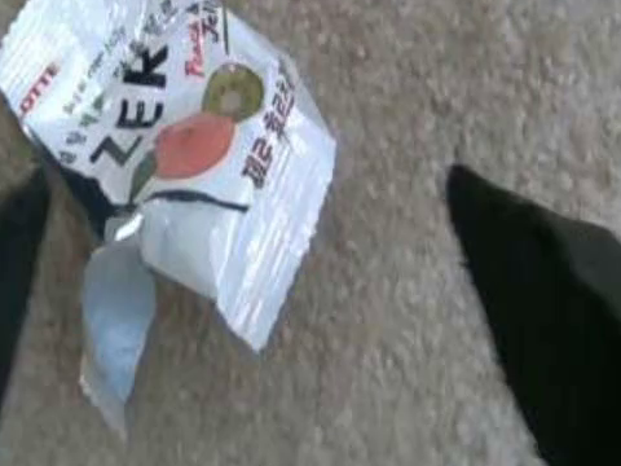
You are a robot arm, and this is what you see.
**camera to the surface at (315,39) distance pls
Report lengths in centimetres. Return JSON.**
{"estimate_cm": 15}

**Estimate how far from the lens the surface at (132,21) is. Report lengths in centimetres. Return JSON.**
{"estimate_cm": 14}

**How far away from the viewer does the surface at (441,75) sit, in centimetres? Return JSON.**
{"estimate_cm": 16}

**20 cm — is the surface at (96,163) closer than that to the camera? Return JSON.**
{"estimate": true}

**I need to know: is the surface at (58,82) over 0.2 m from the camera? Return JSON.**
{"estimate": false}

